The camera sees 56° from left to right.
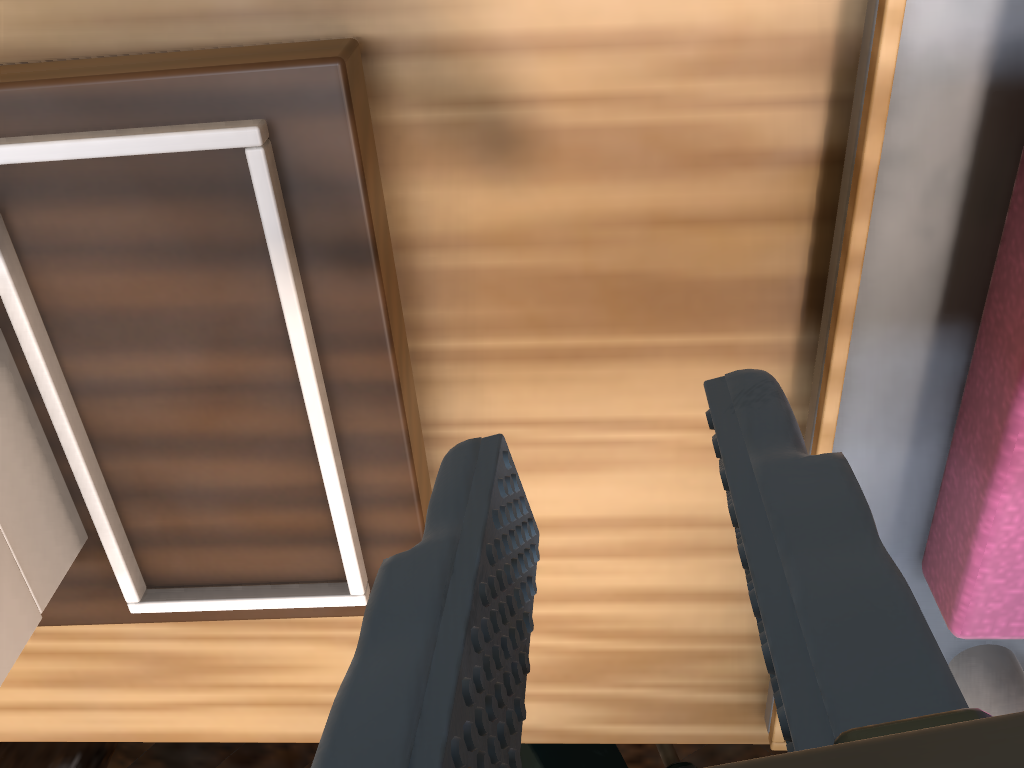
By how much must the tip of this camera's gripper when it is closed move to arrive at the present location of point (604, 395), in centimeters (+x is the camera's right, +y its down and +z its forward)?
(0.7, -0.9, 9.6)

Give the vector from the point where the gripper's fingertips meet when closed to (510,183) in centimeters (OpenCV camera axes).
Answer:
(-1.7, -5.7, 6.6)

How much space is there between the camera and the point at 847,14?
0.196m

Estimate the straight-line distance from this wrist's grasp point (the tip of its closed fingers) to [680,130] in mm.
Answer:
91

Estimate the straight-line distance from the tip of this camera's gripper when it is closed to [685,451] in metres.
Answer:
0.109

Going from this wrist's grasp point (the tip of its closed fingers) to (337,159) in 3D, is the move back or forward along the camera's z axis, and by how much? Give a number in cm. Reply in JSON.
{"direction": "forward", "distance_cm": 4.4}

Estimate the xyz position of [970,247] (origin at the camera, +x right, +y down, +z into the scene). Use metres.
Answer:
(0.102, -0.030, 0.213)

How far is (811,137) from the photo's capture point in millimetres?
209

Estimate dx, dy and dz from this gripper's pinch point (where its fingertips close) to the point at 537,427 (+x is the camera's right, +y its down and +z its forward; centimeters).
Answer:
(-1.0, 0.0, 10.2)

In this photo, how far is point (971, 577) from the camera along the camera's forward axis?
23.0 cm

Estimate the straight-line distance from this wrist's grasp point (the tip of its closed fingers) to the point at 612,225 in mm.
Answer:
86

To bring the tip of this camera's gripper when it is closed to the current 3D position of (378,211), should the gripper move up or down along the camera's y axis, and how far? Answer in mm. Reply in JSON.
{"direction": "up", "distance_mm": 50}

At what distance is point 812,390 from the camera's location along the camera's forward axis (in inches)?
9.50

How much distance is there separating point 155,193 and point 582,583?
0.160 meters

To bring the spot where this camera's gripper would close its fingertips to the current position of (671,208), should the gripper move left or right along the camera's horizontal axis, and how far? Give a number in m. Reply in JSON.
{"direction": "right", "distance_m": 0.020}

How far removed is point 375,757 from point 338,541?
15.4 cm

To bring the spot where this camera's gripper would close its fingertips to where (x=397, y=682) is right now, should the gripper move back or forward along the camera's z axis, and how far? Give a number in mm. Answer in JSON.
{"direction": "back", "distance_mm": 51}

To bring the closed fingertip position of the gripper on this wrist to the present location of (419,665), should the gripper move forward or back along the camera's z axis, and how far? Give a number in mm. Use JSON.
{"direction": "back", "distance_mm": 49}

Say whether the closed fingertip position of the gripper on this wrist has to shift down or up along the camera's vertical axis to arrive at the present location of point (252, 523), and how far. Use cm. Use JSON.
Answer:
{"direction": "down", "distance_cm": 2.4}

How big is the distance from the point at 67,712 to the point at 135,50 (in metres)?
0.228
